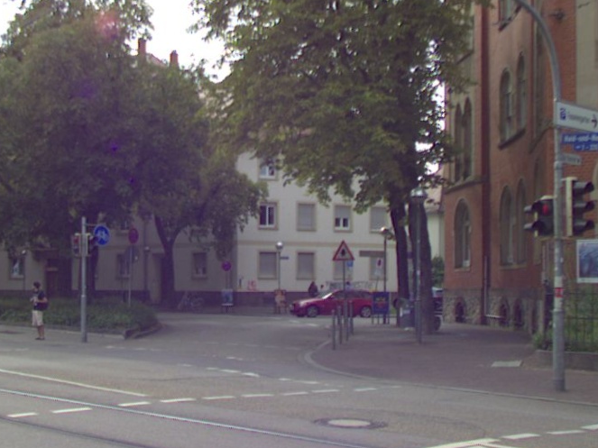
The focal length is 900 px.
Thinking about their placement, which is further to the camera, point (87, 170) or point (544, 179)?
point (87, 170)

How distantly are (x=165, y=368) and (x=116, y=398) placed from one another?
5.77 meters

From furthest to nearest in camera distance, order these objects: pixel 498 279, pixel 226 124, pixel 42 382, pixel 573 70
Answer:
pixel 498 279 > pixel 226 124 > pixel 573 70 > pixel 42 382

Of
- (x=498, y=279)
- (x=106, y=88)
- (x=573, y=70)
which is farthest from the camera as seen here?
(x=498, y=279)

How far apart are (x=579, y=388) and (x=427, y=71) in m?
10.9

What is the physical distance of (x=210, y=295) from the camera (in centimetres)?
5655

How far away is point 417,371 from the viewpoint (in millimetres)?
16882

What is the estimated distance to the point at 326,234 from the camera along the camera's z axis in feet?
191

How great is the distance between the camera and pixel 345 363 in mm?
18975

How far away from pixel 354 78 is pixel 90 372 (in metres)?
9.72

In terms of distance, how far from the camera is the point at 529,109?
28269 mm

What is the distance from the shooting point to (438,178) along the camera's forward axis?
26637 millimetres

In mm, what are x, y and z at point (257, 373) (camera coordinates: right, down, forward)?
(-802, 2677, 16537)

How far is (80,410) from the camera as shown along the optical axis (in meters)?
10.2

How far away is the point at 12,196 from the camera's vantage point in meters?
29.6

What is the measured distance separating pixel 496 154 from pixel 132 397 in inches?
915

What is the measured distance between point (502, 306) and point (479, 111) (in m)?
7.13

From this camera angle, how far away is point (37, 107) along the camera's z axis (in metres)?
28.9

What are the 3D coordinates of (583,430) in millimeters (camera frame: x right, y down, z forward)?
(2932, 2122, 9932)

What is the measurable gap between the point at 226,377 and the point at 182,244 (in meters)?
43.1

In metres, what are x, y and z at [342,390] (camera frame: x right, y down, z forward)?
(0.60, 2.44, 13.64)

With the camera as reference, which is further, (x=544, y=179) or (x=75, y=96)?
(x=75, y=96)

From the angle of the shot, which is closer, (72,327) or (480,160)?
(72,327)
